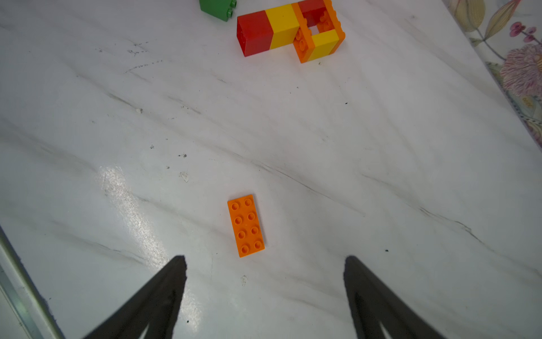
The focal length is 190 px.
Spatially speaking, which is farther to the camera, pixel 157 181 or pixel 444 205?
pixel 444 205

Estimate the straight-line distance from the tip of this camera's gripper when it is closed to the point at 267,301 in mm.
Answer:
175

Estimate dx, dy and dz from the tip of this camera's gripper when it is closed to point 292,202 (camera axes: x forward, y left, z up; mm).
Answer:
(157, -37, 1)

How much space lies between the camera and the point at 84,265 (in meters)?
0.206

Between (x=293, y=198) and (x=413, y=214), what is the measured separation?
18.6 centimetres

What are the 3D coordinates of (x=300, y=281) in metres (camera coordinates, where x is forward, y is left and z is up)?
(0.242, -0.045, -0.142)

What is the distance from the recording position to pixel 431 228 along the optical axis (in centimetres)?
28.3

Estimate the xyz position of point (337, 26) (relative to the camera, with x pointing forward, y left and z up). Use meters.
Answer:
(0.262, -0.101, 0.175)

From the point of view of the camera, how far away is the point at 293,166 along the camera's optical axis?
25.9 centimetres

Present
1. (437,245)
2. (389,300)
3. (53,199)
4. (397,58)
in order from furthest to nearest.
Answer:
(397,58)
(437,245)
(53,199)
(389,300)

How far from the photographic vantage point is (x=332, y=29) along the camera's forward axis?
266mm

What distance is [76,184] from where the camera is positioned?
0.702ft

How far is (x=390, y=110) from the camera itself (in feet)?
0.972

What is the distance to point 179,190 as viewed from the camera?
0.757 feet

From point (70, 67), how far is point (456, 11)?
0.642 metres

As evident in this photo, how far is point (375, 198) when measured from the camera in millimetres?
273

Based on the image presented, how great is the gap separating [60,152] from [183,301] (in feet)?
0.694

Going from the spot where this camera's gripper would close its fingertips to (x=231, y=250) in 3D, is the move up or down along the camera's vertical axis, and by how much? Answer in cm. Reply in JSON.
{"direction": "down", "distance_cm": 5.0}

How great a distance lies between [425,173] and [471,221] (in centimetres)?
10.2

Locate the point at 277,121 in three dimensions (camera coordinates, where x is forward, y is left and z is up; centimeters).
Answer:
(26.2, -1.8, 5.2)

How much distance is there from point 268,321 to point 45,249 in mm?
258

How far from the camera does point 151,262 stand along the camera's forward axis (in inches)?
8.53

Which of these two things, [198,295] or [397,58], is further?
[397,58]

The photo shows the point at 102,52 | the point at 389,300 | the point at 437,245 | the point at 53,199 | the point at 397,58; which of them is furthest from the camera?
the point at 397,58

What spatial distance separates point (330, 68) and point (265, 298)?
30.9cm

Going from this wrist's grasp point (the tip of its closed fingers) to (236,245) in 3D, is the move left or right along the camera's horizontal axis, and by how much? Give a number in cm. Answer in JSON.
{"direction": "left", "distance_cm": 3.6}

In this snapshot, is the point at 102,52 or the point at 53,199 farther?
the point at 102,52
